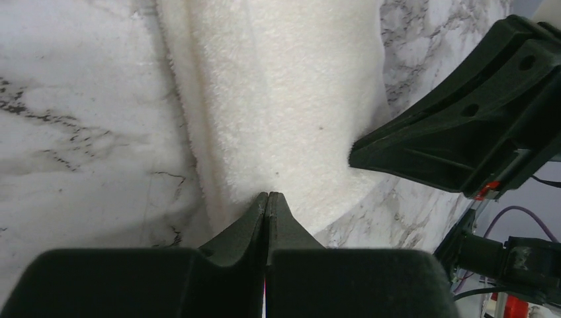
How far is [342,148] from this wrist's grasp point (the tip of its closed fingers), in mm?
77

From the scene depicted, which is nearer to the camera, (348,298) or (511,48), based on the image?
(348,298)

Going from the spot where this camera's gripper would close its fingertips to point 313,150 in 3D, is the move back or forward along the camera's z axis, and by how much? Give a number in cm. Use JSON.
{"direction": "forward", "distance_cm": 3.2}

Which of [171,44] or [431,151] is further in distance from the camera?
[431,151]

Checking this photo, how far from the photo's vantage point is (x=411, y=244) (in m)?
0.357

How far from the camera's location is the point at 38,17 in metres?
0.089

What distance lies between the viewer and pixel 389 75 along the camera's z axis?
9.83 inches

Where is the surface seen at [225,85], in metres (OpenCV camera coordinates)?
(-0.026, -0.034, 0.128)

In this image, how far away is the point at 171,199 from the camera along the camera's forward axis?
0.422 feet

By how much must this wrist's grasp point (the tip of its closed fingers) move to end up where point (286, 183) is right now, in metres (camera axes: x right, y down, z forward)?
(0.009, -0.006, 0.019)

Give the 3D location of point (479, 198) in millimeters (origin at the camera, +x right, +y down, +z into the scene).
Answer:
(136, 25, 197)

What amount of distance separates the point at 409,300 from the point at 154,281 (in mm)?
28

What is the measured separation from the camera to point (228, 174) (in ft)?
0.440

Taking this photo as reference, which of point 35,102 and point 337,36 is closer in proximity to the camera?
point 35,102

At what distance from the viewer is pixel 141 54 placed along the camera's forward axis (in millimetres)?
111

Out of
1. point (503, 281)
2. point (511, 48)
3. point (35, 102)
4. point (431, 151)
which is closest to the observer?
point (35, 102)

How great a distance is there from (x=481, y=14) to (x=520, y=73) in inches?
14.01

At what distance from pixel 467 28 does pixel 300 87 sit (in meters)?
0.343

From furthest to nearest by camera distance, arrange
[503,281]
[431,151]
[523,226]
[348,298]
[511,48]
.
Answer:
[523,226], [503,281], [431,151], [511,48], [348,298]

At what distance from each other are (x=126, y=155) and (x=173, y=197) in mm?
28

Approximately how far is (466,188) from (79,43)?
0.229 m

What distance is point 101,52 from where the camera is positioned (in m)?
0.102

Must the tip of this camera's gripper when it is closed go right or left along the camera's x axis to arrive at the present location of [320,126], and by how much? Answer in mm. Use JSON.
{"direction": "right", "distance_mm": 31}

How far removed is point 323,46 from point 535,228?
77.1 cm

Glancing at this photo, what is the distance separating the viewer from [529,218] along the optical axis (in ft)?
2.179

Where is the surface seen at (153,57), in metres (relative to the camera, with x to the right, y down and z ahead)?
(-0.052, -0.042, 0.114)

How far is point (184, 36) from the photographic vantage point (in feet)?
0.377
